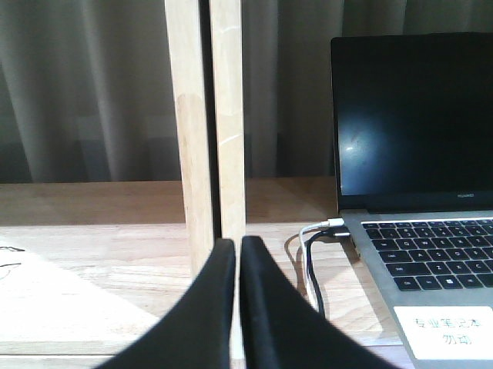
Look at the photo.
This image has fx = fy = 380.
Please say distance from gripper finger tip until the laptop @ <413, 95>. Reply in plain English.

Measured from the fingertips, the laptop @ <413, 95> is 17 inches away.

